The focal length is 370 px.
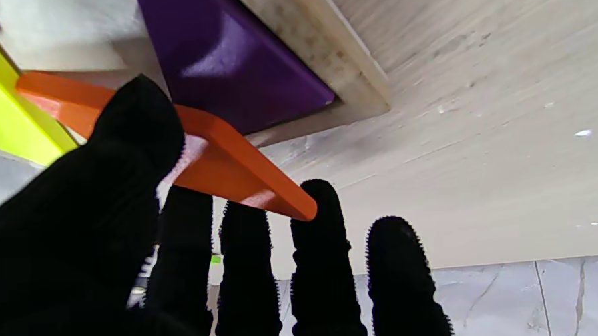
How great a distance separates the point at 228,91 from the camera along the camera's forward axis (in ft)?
0.362

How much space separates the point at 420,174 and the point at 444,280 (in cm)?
34.5

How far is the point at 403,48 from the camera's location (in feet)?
0.335

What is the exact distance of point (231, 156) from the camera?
106 mm

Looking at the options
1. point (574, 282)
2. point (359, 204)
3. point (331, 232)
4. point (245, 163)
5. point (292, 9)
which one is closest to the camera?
point (292, 9)

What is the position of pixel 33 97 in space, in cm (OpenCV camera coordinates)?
(-8.3, -2.2, 10.5)

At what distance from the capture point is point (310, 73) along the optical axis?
0.335 ft

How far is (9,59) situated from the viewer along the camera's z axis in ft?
0.335

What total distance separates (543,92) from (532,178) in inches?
2.85

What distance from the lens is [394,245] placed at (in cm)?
12.3

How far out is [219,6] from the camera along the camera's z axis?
3.16 inches

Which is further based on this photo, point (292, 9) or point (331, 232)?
point (331, 232)

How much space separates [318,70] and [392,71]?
2.4cm

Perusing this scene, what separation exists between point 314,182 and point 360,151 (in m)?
0.028

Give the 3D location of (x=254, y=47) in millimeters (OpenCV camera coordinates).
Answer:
(-11, -31, 91)

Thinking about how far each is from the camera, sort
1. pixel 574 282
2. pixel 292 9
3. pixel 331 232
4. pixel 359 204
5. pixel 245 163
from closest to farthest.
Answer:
pixel 292 9, pixel 245 163, pixel 331 232, pixel 359 204, pixel 574 282

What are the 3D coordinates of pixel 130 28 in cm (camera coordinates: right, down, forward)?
(-4.4, -3.7, 9.0)

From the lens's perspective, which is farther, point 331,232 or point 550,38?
point 331,232

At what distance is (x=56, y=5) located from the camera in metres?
0.083

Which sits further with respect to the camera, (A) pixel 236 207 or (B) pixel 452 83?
(A) pixel 236 207

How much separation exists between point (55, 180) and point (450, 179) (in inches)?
6.67

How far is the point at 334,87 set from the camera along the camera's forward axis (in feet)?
0.356
